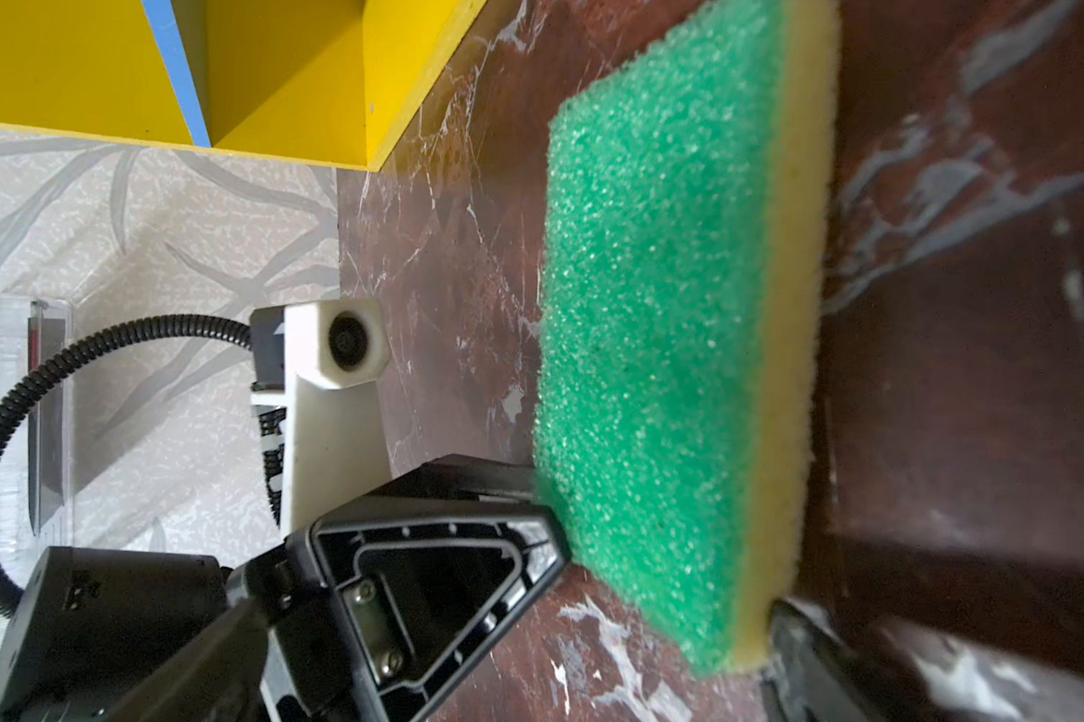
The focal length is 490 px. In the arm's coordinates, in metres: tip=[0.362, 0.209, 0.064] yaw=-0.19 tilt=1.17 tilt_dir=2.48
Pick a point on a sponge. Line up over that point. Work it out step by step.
Sponge: pixel (690, 148)
Spot straight below the gripper: (643, 583)
Error right in the image ≈ 0.012 m
Error up in the image ≈ 0.086 m
Image right, in the arm's axes = (cos(yaw), sin(yaw)) = (cos(-0.19), sin(-0.19)) = (0.982, -0.189)
Image up, in the arm's axes = (-sin(yaw), cos(yaw)) = (0.189, 0.982)
Move = error right × image right + error up × image up = 0.012 × (0.982, -0.189) + 0.086 × (0.189, 0.982) = (0.028, 0.082) m
Target = tip + move = (0.362, 0.209) + (0.028, 0.082) = (0.390, 0.291) m
Length of the move = √(0.028² + 0.082²) = 0.087 m
Lined up already (within 0.02 m)? 0.087 ≥ 0.02, so no
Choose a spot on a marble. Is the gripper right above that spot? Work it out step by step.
Marble: pixel (1011, 517)
Spot straight below the gripper: (643, 583)
Error right in the image ≈ 0.052 m
Error up in the image ≈ 0.028 m
Image right, in the arm's axes = (cos(yaw), sin(yaw)) = (cos(-0.19), sin(-0.19)) = (0.982, -0.189)
Image up, in the arm's axes = (-sin(yaw), cos(yaw)) = (0.189, 0.982)
Move = error right × image right + error up × image up = 0.052 × (0.982, -0.189) + 0.028 × (0.189, 0.982) = (0.056, 0.018) m
Target = tip + move = (0.362, 0.209) + (0.056, 0.018) = (0.418, 0.227) m
Length of the move = √(0.056² + 0.018²) = 0.059 m
Lined up (within 0.02 m)? 0.059 ≥ 0.02, so no
